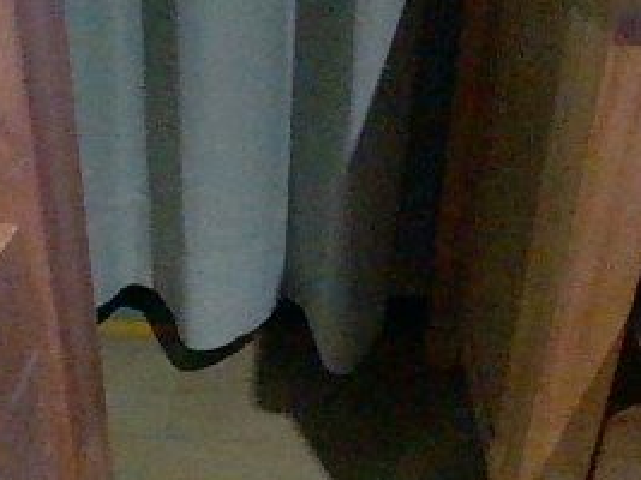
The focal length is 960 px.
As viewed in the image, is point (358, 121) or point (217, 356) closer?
point (358, 121)

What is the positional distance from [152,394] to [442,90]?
398 millimetres

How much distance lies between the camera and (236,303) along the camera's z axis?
928 mm

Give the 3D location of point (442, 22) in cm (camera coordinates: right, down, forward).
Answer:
(10.0, -17.9, 79.8)

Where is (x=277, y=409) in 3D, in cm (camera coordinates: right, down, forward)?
(-4.2, 16.1, 91.0)

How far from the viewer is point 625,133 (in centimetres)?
40.7

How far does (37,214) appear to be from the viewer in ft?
1.207

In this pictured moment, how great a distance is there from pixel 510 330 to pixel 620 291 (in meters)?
0.123

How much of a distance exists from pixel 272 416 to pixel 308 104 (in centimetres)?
29.2

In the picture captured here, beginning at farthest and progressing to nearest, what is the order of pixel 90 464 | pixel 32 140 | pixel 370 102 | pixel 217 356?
pixel 217 356 > pixel 370 102 > pixel 90 464 > pixel 32 140

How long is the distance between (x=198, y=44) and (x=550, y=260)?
399 millimetres

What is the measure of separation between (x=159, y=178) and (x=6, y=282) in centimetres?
53.9

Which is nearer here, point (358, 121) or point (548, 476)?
point (548, 476)

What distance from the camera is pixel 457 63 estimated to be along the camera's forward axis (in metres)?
0.824

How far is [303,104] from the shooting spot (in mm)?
850

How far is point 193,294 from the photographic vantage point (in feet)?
3.038

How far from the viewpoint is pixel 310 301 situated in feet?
3.097

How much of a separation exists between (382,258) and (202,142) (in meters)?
0.205

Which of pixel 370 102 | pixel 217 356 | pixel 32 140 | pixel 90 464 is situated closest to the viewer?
pixel 32 140

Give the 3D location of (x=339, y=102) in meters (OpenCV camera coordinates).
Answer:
(0.015, -0.113, 0.795)

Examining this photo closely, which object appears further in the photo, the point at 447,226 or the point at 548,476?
the point at 447,226

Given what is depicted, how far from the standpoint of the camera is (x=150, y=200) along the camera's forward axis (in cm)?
91.9

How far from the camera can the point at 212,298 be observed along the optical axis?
3.020 ft
